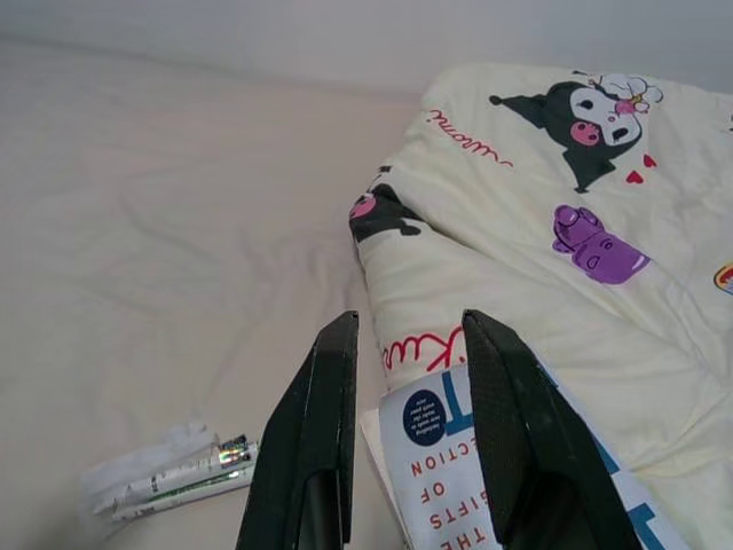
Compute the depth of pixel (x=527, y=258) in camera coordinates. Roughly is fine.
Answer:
46 cm.
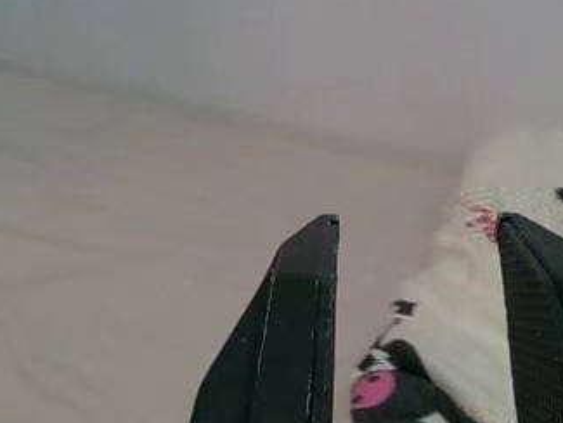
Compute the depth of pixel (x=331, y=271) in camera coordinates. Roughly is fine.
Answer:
9 cm.
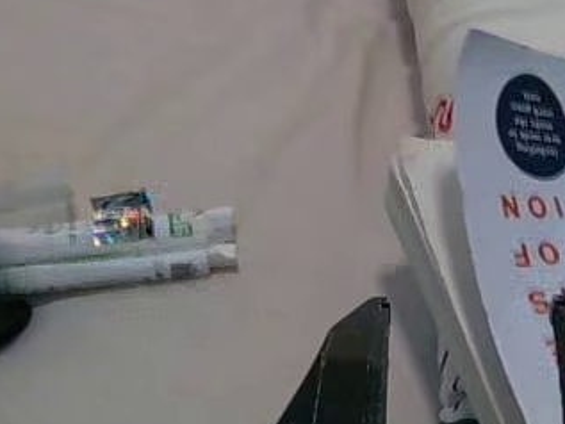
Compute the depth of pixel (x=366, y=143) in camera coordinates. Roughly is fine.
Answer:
39 cm.
